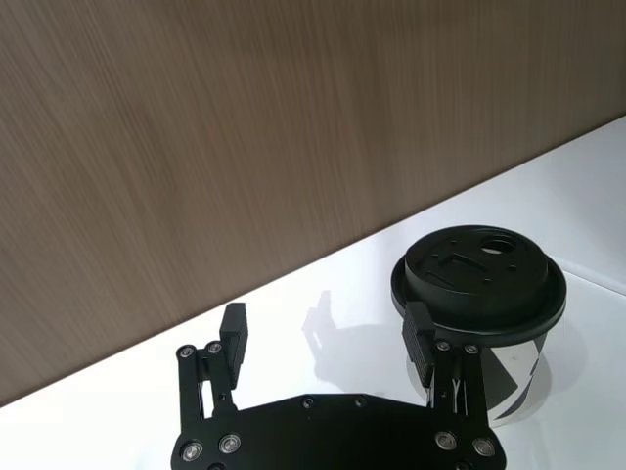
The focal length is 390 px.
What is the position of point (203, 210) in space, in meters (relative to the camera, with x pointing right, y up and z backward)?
(-0.099, 0.025, -0.354)

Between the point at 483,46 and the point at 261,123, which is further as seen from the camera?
the point at 483,46

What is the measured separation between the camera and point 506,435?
0.23 meters

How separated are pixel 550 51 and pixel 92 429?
0.63m

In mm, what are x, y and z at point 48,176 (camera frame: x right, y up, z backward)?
(-201, 46, -290)

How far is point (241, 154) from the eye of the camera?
35.1cm

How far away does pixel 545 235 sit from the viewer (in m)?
0.38

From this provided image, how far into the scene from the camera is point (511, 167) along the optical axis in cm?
52.8

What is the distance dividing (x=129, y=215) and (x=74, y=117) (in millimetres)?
86

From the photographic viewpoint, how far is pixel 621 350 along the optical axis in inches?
10.20

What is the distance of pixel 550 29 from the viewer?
0.46 metres

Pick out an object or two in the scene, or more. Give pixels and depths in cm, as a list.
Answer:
- domed lid (479, 277): 19.2 cm

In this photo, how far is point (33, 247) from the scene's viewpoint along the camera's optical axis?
0.30m

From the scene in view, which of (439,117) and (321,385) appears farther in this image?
(439,117)

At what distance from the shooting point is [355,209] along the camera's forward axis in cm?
43.3

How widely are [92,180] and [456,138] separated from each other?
1.274ft

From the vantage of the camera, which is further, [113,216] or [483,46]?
[483,46]

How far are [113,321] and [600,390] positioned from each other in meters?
0.38
